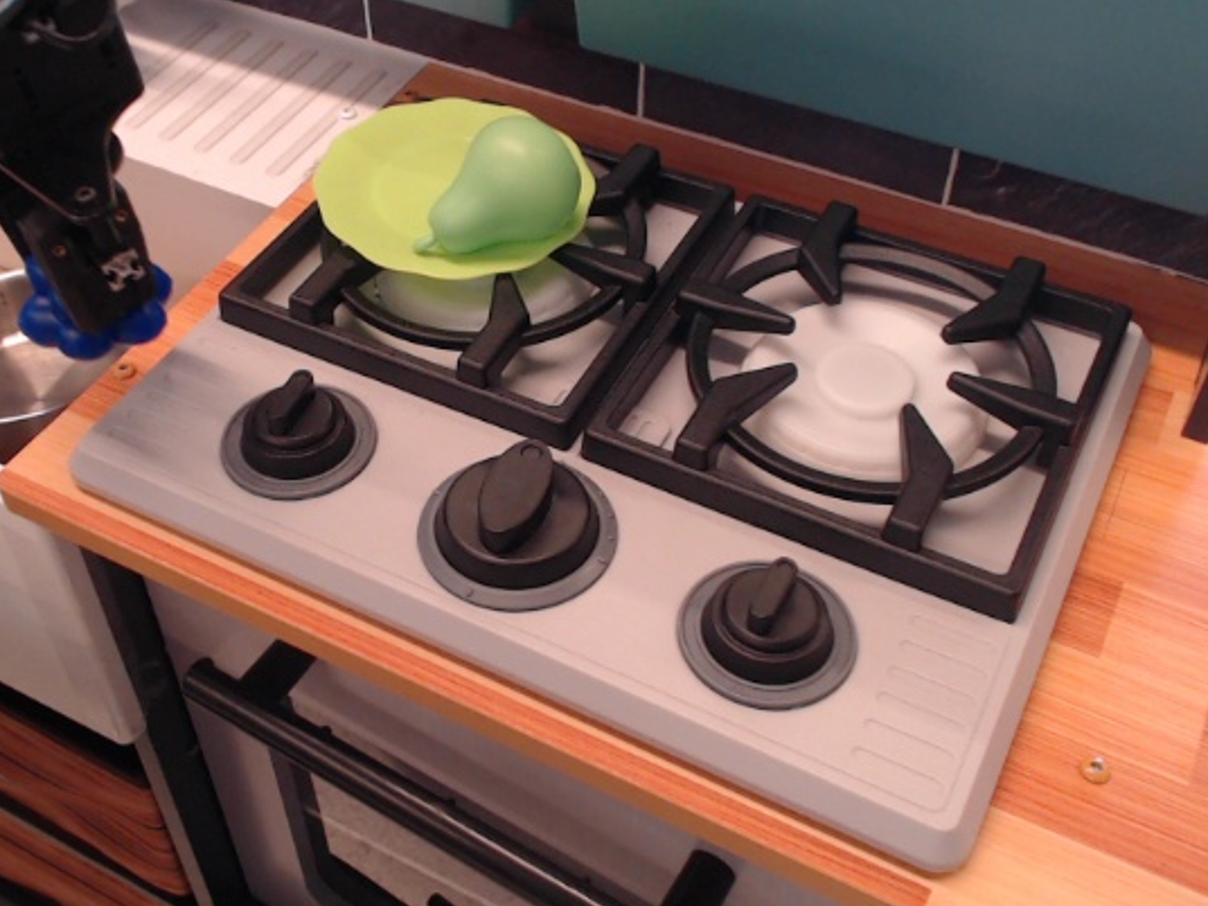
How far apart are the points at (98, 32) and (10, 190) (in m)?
0.078
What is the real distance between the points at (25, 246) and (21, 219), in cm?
1.1
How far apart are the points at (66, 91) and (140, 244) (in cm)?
4.9
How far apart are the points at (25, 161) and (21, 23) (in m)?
0.040
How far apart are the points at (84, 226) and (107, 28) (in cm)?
5.6
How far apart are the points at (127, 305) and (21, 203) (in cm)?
4.8
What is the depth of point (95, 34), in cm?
37.2
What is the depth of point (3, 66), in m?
0.359
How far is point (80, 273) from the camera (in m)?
0.394
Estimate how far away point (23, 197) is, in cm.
43.2
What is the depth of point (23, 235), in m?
0.441
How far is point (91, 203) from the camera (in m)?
0.369
